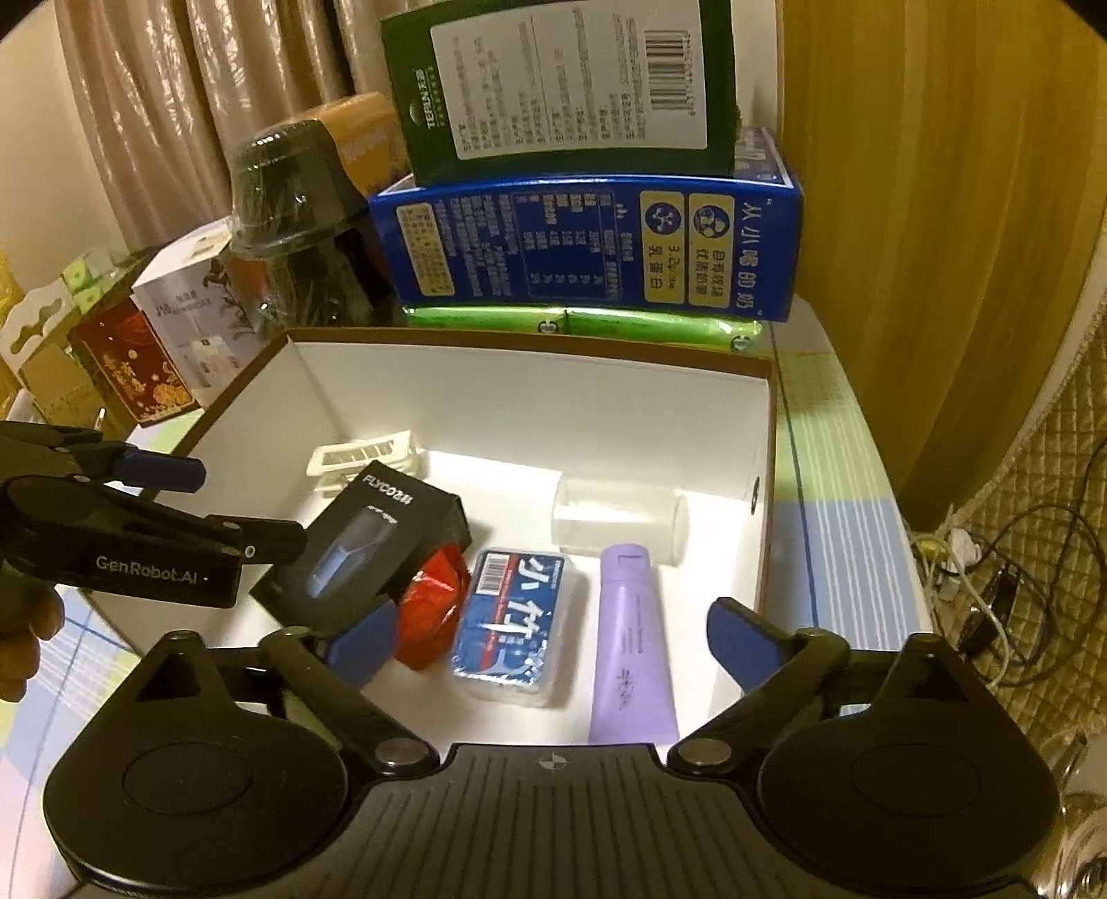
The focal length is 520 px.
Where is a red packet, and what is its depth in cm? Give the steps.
Position in the image: (433, 609)
Endpoints: (401, 598), (459, 615)
Span in pixels = √((459 − 401)² + (615 − 598)²) = 60 px
Real span ≈ 3.3 cm
Depth = focal length × real span ÷ span in pixels = 520 × 3.3 ÷ 60 = 28.6 cm
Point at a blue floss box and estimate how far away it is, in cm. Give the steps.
Position in the image: (519, 622)
Endpoints: (463, 614), (555, 626)
Span in pixels = √((555 − 463)² + (626 − 614)²) = 93 px
Real span ≈ 5.0 cm
Depth = focal length × real span ÷ span in pixels = 520 × 5.0 ÷ 93 = 28.0 cm
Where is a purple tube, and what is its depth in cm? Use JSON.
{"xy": [634, 635], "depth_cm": 25.9}
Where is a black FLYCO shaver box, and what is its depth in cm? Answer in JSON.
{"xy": [366, 545], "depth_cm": 28.8}
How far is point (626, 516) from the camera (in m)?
0.31
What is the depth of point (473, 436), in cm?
36.2
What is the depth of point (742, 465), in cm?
29.8
